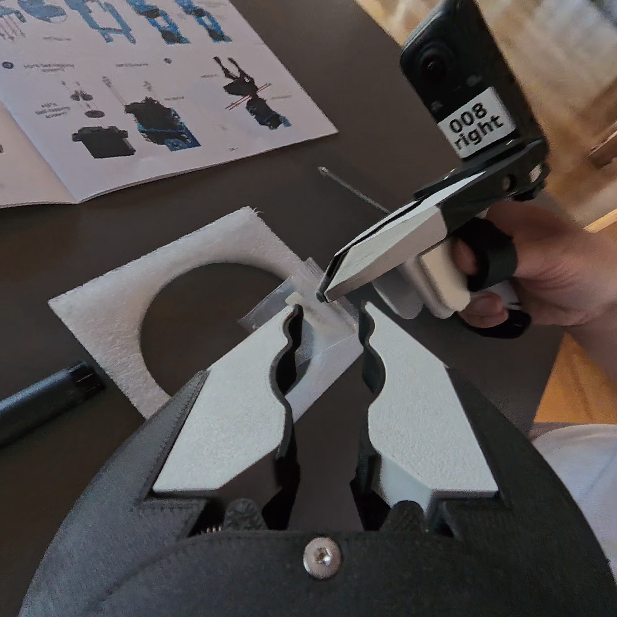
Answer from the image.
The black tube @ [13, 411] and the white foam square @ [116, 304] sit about 56 mm from each other.
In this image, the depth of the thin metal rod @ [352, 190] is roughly 261 mm.
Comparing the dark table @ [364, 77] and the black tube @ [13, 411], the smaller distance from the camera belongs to the black tube.
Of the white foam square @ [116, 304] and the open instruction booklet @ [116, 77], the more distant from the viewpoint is the open instruction booklet.
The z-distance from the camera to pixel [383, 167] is 296 mm.
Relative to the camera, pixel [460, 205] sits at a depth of 148 mm.
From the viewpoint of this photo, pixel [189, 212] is 211 mm away.
